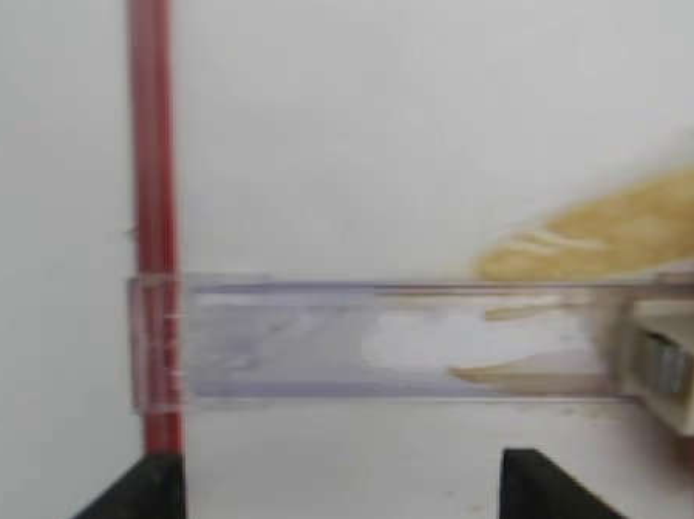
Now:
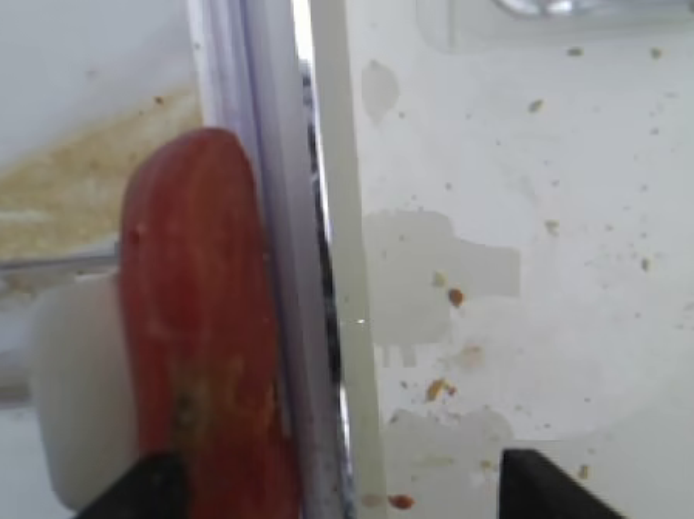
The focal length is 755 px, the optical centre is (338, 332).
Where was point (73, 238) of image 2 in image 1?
[621, 266]
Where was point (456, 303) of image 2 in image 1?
out of view
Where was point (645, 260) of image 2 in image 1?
out of view
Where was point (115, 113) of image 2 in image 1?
[687, 166]
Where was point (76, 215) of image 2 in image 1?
[629, 247]
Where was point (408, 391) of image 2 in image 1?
out of view
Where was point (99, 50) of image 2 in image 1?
[690, 113]
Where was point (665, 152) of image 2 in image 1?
out of view
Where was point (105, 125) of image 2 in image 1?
[676, 176]
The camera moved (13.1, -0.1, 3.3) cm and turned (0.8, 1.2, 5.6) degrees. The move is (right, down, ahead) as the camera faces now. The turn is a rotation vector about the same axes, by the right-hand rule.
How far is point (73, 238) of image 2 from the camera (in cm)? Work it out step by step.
Same point in image 1: (621, 266)
Lens distortion: small
Corrected for the turn = (621, 266) rotated by (-0.8, -1.2, -5.6) degrees = (596, 251)
Disparity in x = 596 - 73 = 523 px
Pixels from centre = 596 - 338 = 258 px
Depth = (focal length * move right - pixels from centre * move ahead) / disparity = (755 * 13.1 - 258 * 3.3) / 523 = (9890.5 - 851.4) / 523 = 9039.1 / 523 = 17.3 cm
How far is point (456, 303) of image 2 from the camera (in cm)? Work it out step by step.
Same point in image 1: out of view, so can't triangulate
Estimated depth ≈ 17.9 cm
